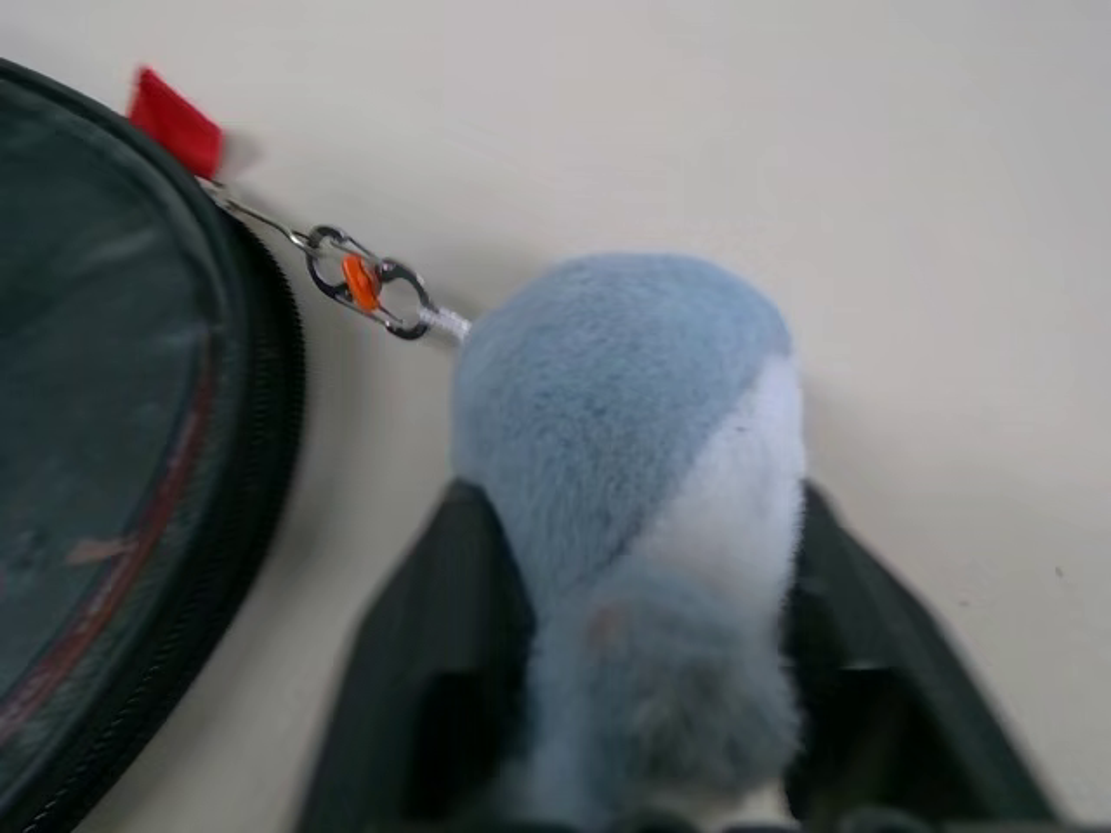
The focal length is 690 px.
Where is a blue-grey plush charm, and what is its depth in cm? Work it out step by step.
Pixel: (627, 417)
Endpoints: (513, 548), (797, 529)
Apparent size = sqrt((797 - 513)^2 + (548 - 529)^2) = 285 px
Physical size ≈ 2.9 cm
Distance = focal length * physical size / apparent size = 690 * 2.9 / 285 = 7.0 cm
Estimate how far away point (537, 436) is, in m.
0.074
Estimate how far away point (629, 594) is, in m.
0.063
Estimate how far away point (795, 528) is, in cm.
7.1
